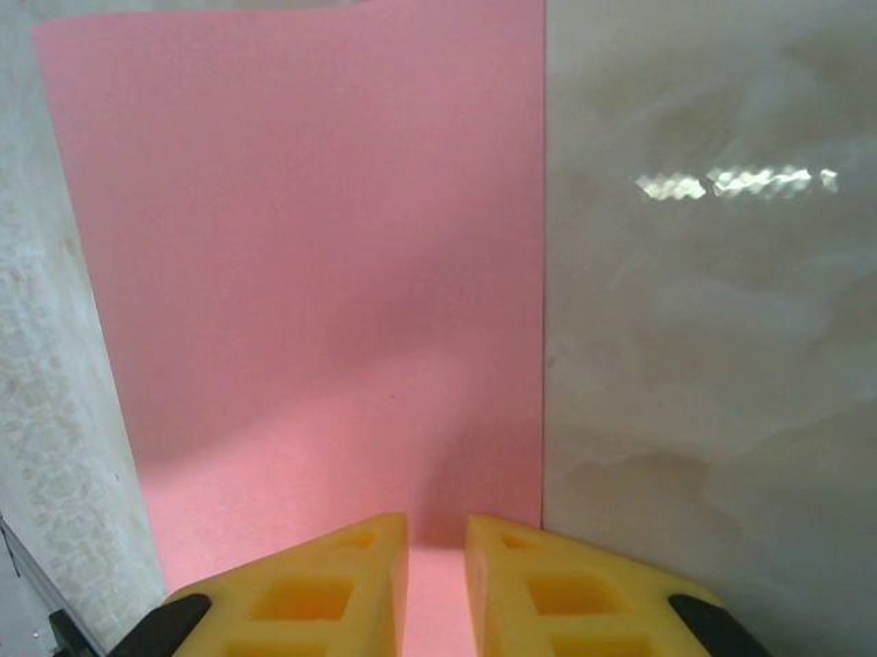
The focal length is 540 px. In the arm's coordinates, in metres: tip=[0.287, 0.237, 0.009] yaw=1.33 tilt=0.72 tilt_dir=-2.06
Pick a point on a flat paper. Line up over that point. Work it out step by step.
Flat paper: at (315, 274)
Spot straight below the gripper: (444, 536)
Error right in the image ≈ -0.027 m
Error up in the image ≈ 0.044 m
Image right, in the arm's axes = (cos(yaw), sin(yaw)) = (cos(1.33), sin(1.33)) = (0.238, 0.971)
Image up, in the arm's axes = (-sin(yaw), cos(yaw)) = (-0.971, 0.238)
Move = error right × image right + error up × image up = -0.027 × (0.238, 0.971) + 0.044 × (-0.971, 0.238) = (-0.049, -0.016) m
Goal = tip + move = (0.287, 0.237) + (-0.049, -0.016) = (0.238, 0.221) m
Length of the move = √((-0.049)² + (-0.016)²) = 0.052 m
Lined up before the move (within 0.02 m)? 0.052 ≥ 0.02, so no
